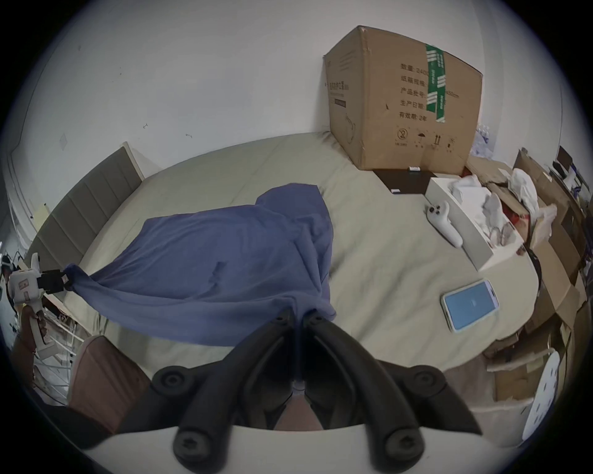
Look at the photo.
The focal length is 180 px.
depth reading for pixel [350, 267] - 30.4 cm.
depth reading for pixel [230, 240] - 36.2 cm.
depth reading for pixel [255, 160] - 71.7 cm.
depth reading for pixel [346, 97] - 51.1 cm.
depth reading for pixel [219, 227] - 39.5 cm.
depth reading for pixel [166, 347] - 22.4 cm.
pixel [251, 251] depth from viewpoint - 33.4 cm.
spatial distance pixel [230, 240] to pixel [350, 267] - 25.0 cm.
